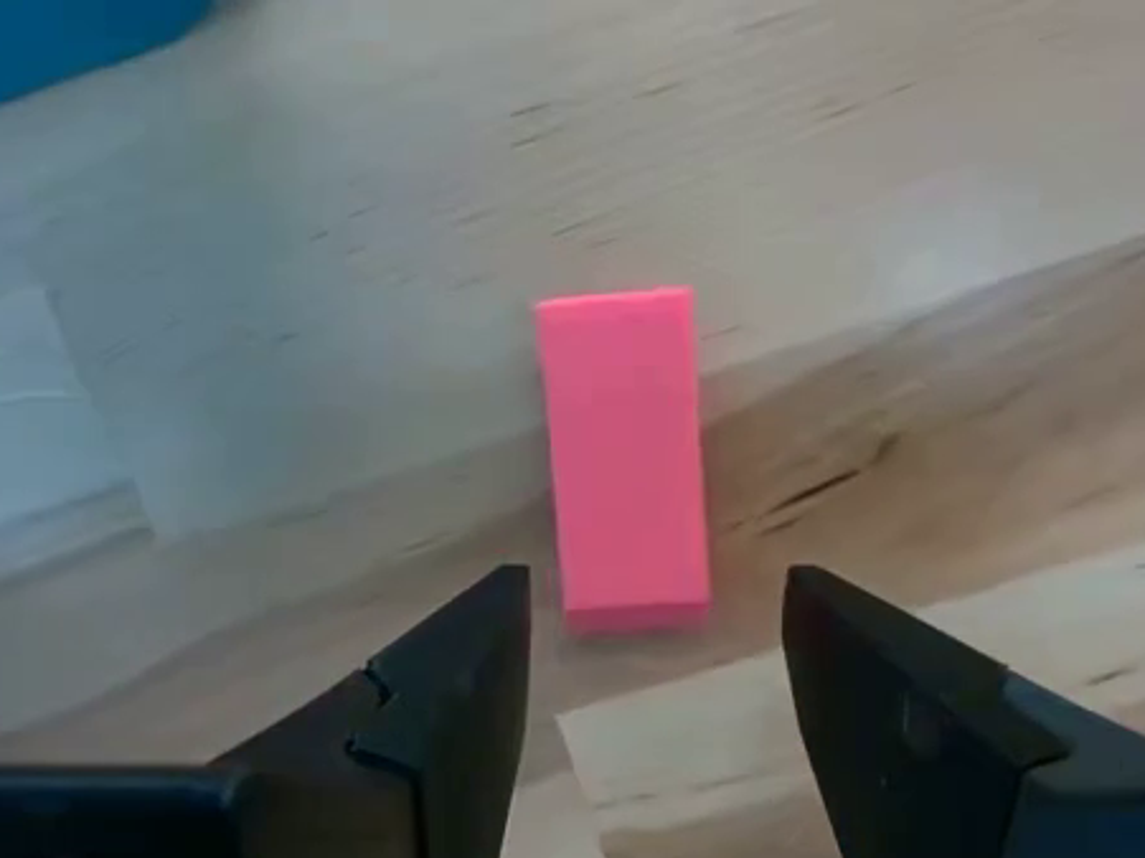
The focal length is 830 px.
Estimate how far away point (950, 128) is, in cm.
11.0
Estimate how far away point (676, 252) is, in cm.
11.5
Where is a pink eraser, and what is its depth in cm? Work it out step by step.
Location: (623, 455)
Endpoints: (613, 294), (639, 630)
Span in pixels = √((639 − 613)² + (630 − 294)²) = 337 px
Real span ≈ 5.0 cm
Depth = focal length × real span ÷ span in pixels = 830 × 5.0 ÷ 337 = 12.3 cm
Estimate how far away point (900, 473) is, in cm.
12.1
